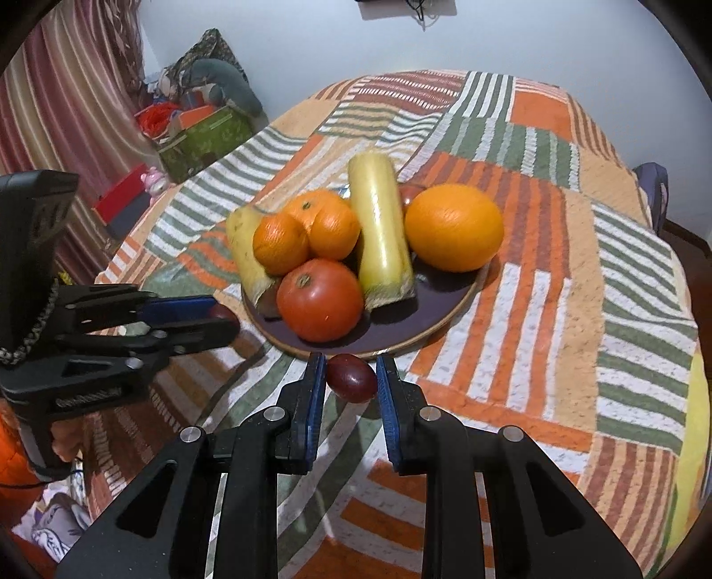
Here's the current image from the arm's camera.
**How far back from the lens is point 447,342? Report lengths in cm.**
15.5

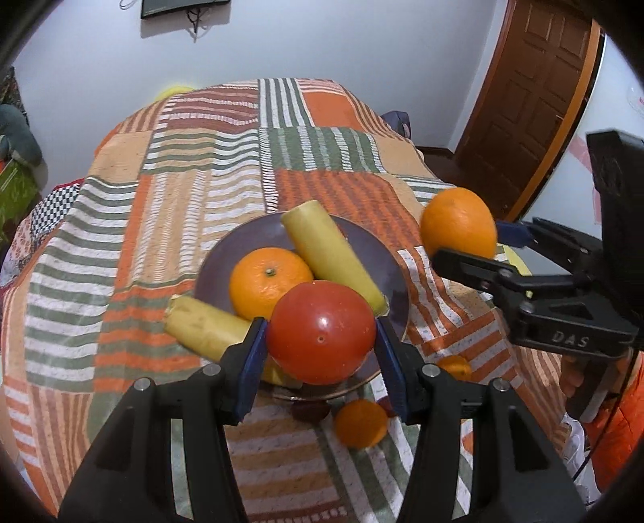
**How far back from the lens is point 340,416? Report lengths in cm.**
14.4

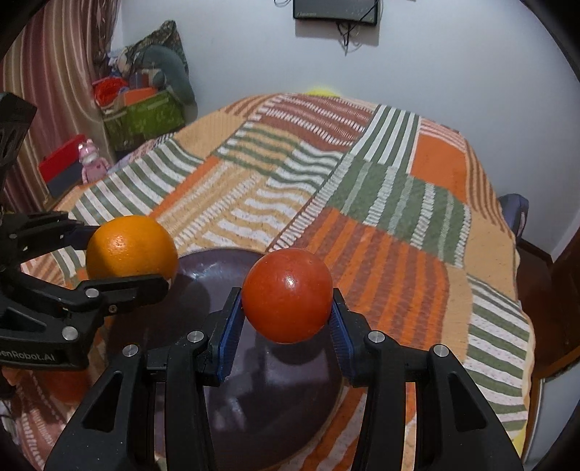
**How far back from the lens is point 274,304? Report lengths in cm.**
9.1

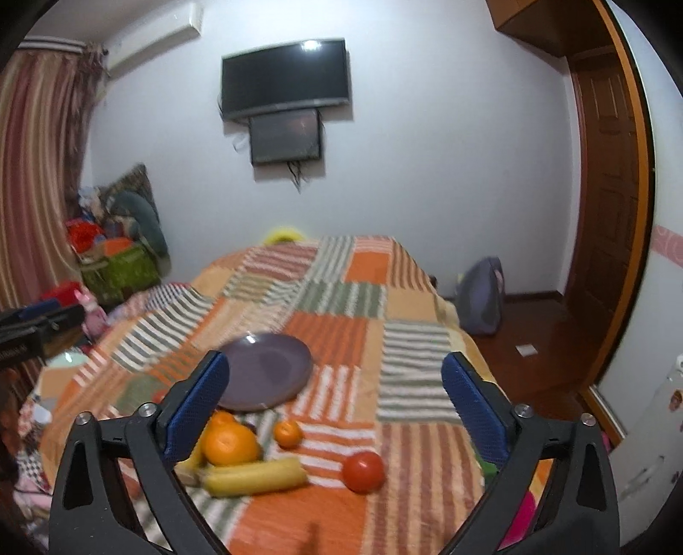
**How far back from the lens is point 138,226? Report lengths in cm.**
135.0

